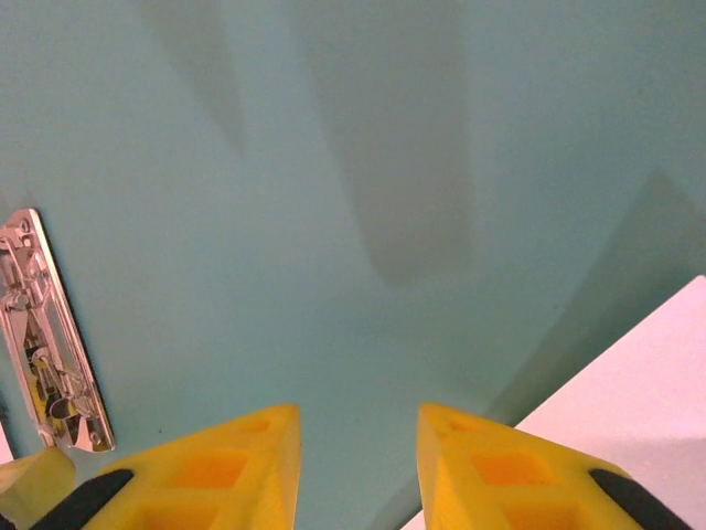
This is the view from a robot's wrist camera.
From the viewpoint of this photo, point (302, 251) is 116 mm away.
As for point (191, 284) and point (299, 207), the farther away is point (191, 284).
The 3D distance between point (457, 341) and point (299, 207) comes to 52 mm.
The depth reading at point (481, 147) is 92 mm.
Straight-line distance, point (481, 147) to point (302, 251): 52 mm.
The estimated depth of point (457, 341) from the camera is 101 mm.
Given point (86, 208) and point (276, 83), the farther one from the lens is point (86, 208).
